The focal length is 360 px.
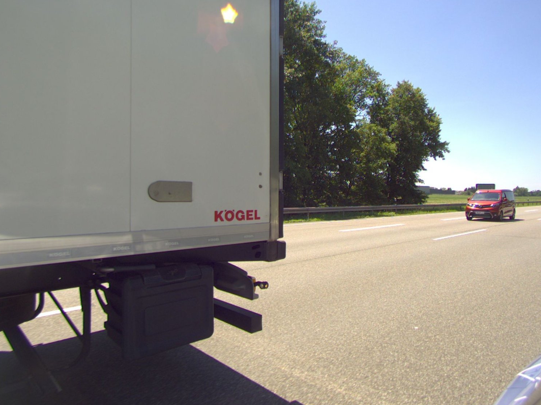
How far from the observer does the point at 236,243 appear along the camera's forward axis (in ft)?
35.3

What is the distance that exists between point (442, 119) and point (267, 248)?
44347 millimetres

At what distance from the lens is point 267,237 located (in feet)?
41.1

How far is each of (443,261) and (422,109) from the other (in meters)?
41.9

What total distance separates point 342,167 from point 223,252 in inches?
1053

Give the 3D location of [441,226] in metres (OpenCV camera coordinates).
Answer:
(7.98, 1.07, 17.63)

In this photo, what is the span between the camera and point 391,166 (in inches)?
1599

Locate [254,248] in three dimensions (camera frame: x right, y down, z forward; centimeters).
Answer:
(-45, 122, 984)

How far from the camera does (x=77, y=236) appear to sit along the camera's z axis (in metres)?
1.76

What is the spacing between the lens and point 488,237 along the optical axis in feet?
43.0

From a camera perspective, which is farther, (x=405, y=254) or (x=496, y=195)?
(x=496, y=195)

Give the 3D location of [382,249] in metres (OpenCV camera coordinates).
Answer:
(3.00, 1.23, 10.03)

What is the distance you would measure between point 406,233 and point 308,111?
12116mm

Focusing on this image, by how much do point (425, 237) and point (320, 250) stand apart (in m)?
5.39

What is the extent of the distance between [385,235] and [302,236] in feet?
10.4

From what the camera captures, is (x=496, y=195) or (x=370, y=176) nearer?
(x=496, y=195)

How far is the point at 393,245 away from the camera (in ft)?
35.8

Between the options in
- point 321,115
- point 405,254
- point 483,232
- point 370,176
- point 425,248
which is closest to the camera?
point 321,115

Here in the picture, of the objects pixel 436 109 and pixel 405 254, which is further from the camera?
pixel 436 109

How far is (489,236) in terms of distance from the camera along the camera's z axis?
532 inches

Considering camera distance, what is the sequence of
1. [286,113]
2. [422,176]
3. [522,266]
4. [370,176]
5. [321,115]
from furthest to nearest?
[422,176]
[370,176]
[522,266]
[321,115]
[286,113]

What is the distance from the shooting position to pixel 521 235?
14.1 meters

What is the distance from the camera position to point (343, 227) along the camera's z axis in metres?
16.2
